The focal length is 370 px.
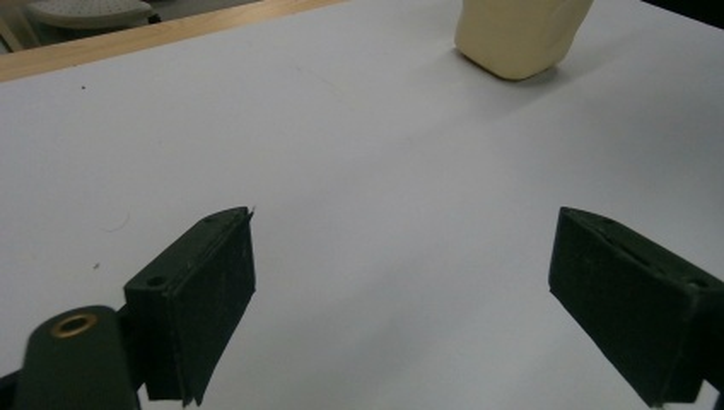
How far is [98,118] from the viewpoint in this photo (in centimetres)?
25.8

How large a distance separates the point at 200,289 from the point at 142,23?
1.870m

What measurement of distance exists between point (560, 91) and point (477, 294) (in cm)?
22.1

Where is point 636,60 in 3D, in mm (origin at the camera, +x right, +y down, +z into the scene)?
(265, -140, 356)

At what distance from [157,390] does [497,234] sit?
183mm

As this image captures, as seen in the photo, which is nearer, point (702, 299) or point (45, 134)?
point (702, 299)

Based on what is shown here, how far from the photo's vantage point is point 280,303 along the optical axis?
176 millimetres

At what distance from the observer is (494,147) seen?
0.848 ft

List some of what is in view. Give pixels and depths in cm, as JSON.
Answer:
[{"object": "cup", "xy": [519, 33], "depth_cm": 28.2}]

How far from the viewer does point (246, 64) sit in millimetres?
314

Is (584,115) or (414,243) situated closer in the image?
(414,243)

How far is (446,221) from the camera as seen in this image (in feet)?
0.699

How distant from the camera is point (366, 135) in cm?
26.0

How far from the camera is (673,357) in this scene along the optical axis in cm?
6.4

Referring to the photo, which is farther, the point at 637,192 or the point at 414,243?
the point at 637,192

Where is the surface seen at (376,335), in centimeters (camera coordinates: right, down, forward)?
(0.6, 5.9, 16.8)

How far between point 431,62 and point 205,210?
23.4 cm

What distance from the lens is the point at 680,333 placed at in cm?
6.3
